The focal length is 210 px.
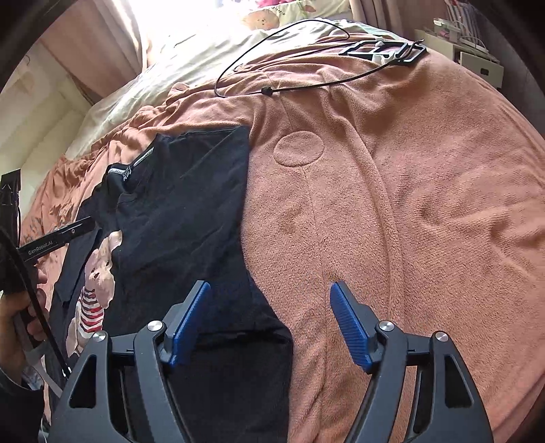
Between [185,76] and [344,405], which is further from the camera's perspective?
[185,76]

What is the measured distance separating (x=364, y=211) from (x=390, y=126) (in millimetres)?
113

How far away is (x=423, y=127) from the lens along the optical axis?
16.7 cm

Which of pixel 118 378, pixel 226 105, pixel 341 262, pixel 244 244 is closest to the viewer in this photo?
pixel 118 378

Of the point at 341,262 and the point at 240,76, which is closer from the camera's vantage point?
the point at 341,262

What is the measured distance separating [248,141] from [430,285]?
231 mm

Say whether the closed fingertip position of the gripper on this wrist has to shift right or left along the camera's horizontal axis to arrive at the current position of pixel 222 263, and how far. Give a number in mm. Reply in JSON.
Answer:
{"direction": "left", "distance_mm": 39}

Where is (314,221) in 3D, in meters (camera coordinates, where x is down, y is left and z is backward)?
(-0.008, -0.035, -0.170)

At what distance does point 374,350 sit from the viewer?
2.59 inches

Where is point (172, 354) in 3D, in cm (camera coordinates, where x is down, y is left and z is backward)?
(4.5, 3.6, -6.4)

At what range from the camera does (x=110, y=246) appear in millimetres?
252

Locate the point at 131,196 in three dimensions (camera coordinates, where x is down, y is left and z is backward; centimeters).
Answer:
(-5.4, 21.7, -28.5)

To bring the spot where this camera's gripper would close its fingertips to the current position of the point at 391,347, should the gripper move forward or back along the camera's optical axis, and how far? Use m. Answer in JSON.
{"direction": "back", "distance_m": 0.067}

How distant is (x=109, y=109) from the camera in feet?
2.281

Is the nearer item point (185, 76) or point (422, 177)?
point (422, 177)

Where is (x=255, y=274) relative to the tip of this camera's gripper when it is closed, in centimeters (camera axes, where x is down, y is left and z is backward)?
(-0.4, 1.2, -3.4)

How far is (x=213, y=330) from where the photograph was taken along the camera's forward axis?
0.139 m

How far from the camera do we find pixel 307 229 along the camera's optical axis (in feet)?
0.552

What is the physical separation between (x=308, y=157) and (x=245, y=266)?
0.405 ft

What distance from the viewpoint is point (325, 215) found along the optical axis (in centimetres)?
16.8

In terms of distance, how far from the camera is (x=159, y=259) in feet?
0.637

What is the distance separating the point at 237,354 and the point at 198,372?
0.120ft

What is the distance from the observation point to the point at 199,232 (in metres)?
0.194

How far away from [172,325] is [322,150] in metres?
0.201

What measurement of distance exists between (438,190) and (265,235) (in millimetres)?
155

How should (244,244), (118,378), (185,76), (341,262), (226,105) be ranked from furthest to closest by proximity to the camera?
(185,76)
(226,105)
(244,244)
(341,262)
(118,378)

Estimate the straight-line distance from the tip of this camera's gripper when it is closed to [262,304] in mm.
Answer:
19
